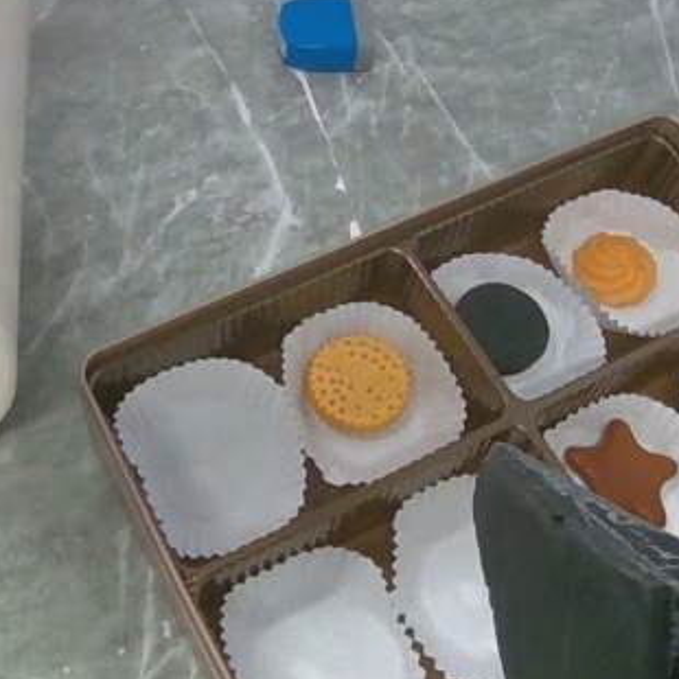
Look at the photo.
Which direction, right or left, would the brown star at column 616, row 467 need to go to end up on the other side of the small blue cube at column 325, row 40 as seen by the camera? Left
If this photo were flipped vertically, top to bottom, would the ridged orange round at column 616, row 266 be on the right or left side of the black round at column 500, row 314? Right
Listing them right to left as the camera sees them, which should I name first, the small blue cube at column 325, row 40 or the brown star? The brown star
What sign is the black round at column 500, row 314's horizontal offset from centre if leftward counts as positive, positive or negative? Negative
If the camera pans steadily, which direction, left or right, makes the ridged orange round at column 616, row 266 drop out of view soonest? Left
